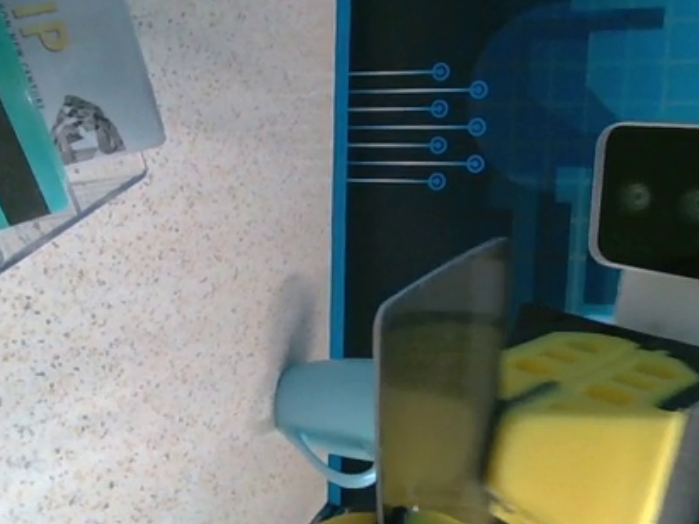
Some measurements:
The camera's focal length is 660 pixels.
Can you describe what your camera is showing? A speckled pale tabletop holds some cards and a light blue cup beside a dark mat with blue patterns, with yellow gripper-like parts and a translucent panel in the foreground.
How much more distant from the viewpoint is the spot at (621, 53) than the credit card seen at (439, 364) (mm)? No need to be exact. 536 millimetres.
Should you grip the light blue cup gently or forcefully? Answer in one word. Gently
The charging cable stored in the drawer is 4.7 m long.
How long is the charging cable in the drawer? The charging cable is 4.7 m long.
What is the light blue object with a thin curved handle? It looks like a cup or mug.
